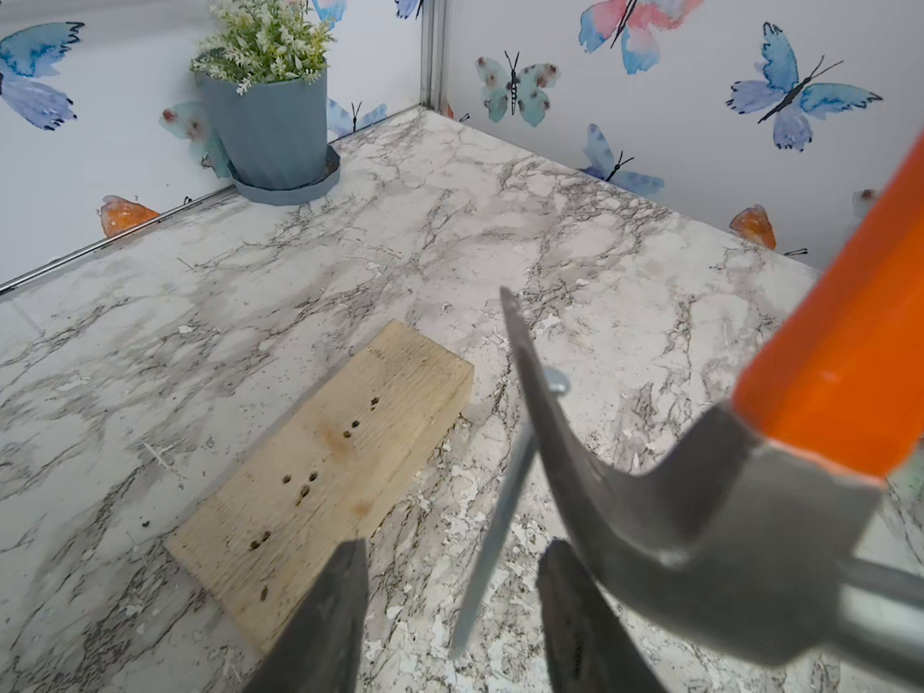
Prompt: The gripper must shift which way to line up with the wooden block at <323, 479>, left or right?
Response: left

Prompt: what depth is the wooden block at <323, 479> at
Response: 10.5 in

